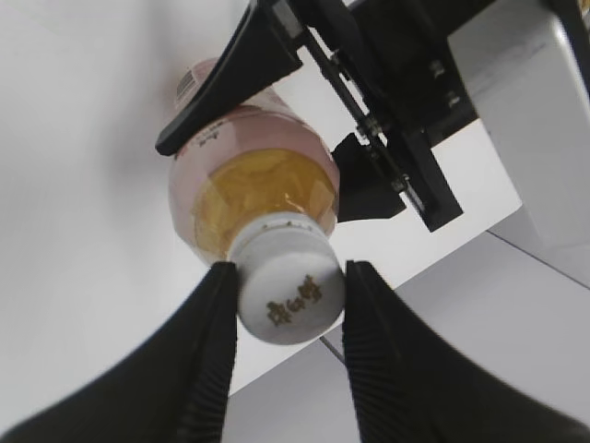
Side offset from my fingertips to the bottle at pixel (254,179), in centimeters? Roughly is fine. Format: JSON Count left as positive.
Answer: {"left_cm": 1}
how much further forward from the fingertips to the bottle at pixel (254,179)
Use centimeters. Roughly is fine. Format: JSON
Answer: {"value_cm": 3}
